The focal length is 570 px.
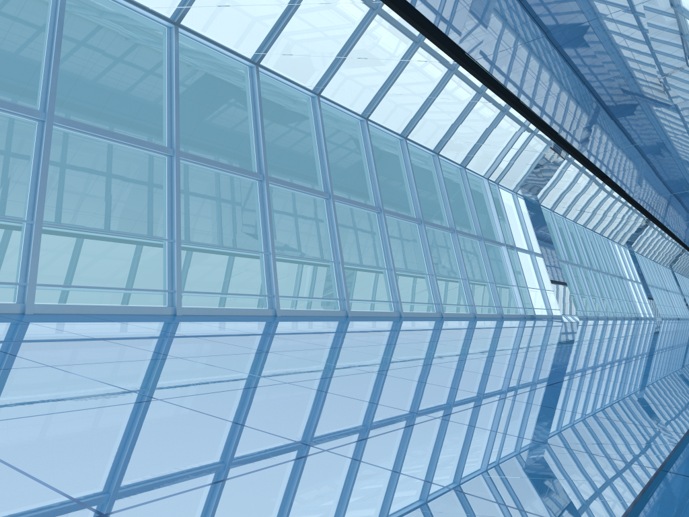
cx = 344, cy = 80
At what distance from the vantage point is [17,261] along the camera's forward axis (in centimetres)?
5361

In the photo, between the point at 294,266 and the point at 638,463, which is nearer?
the point at 638,463

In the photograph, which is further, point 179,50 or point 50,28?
point 179,50

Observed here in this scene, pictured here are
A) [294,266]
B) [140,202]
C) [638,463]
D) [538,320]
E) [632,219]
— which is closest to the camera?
[638,463]

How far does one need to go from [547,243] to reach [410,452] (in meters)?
19.5

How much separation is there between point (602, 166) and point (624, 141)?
5.82ft

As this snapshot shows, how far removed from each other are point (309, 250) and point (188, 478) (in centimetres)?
4240

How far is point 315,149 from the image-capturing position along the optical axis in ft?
153

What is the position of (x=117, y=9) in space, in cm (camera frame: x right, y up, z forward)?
(-2379, 745, 5969)

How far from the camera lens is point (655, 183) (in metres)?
14.9

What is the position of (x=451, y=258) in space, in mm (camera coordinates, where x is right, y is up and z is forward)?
(6643, -11036, 35484)

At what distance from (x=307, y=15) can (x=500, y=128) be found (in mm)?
5613

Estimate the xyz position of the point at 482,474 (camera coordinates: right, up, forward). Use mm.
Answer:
(503, -1436, 2081)

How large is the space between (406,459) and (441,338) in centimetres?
600

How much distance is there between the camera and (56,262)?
53.2 meters

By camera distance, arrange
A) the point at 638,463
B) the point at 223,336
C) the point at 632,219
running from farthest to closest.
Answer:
the point at 632,219 → the point at 223,336 → the point at 638,463

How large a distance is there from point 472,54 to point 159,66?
53914mm

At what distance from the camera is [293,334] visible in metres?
6.44

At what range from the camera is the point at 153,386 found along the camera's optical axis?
3054 mm

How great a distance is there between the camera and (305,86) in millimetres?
12113

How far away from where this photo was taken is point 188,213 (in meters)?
51.0

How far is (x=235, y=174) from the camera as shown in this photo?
967cm

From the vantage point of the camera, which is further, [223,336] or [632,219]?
[632,219]
